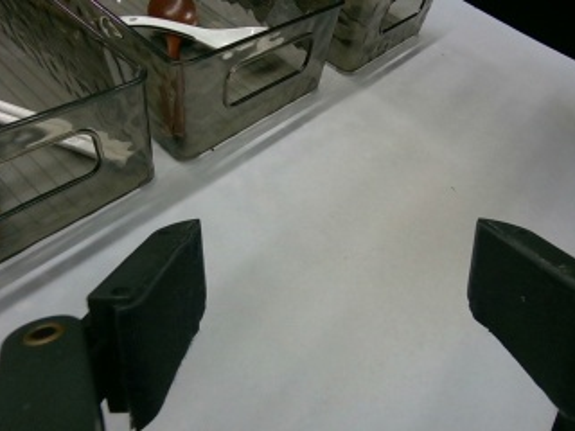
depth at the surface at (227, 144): 28cm
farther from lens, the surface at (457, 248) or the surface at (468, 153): the surface at (468, 153)
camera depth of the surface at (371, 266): 24cm
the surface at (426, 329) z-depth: 22cm
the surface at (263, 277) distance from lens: 23cm
